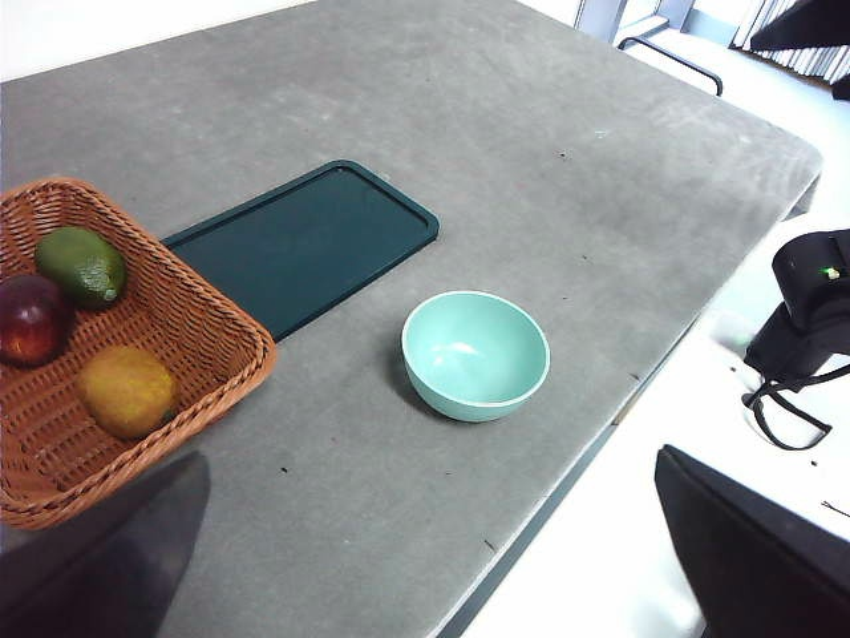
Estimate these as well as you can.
Q: distance left right from fingers to the dark red-purple fruit at (31, 320)?
A: left by 28.9 cm
Q: distance left right from fingers to the green fruit at (81, 263)?
A: left by 27.6 cm
Q: distance left right from fingers to the wicker basket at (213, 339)?
A: left by 17.3 cm
